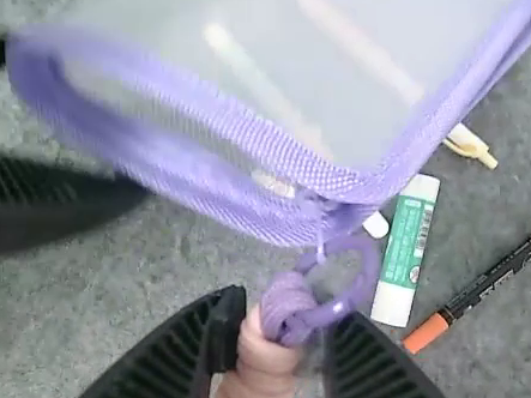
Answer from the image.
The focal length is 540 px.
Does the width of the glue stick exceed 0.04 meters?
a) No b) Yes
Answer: a
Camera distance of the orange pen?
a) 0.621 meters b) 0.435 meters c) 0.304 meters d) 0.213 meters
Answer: c
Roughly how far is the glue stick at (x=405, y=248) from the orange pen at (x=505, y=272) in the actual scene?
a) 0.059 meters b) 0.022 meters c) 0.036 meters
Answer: a
